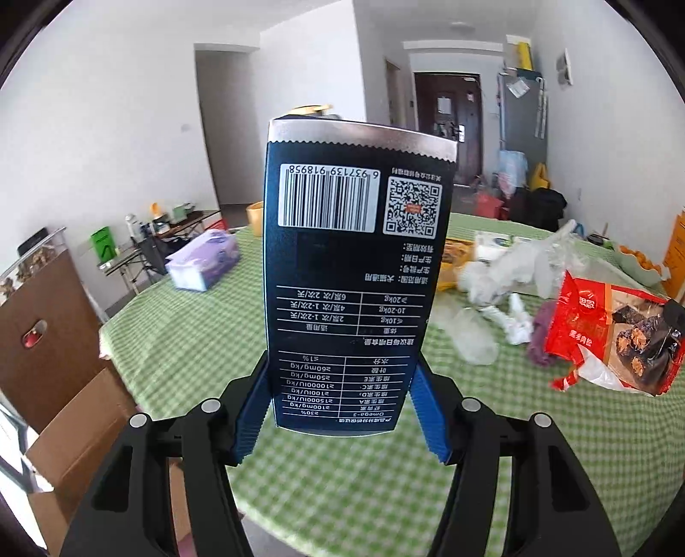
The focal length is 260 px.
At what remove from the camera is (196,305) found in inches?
16.55

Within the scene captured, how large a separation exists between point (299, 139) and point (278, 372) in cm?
8.2

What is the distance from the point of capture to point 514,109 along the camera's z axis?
1.881m

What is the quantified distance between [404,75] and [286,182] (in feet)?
15.505

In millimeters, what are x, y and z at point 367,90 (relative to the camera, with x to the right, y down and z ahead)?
(317, -2166, 2294)

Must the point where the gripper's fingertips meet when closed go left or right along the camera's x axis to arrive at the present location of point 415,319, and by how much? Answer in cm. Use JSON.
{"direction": "right", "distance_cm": 2.7}

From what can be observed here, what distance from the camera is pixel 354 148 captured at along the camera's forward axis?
6.6 cm

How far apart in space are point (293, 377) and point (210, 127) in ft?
15.096

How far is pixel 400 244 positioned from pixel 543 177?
3.095 metres

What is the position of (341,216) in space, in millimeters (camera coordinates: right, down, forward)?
(1, -20, 74)

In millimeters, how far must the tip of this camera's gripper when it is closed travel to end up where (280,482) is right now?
152

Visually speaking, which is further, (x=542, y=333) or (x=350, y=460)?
(x=542, y=333)

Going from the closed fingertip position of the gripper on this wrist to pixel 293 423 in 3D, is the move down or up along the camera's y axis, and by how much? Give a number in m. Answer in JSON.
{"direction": "down", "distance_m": 0.029}

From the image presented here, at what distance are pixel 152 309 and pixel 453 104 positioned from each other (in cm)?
500.7

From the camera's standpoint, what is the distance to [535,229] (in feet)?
1.853

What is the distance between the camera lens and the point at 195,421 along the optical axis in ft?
0.205

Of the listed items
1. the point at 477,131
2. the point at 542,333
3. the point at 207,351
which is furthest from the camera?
the point at 477,131

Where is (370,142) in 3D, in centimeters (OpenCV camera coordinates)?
(0.9, -4.1, 6.6)

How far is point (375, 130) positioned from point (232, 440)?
0.096m

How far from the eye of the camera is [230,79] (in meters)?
2.681

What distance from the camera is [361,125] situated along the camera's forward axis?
0.064 meters

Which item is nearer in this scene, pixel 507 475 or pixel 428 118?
pixel 507 475

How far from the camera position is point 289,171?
0.226 feet

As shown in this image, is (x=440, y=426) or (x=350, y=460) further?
(x=350, y=460)

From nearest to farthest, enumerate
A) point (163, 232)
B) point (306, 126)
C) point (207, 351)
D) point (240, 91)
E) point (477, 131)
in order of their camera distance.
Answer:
point (306, 126) < point (207, 351) < point (163, 232) < point (240, 91) < point (477, 131)

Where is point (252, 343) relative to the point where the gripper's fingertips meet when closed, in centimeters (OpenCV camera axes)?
(-11.5, 3.9, 20.2)

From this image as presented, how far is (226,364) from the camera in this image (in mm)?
303
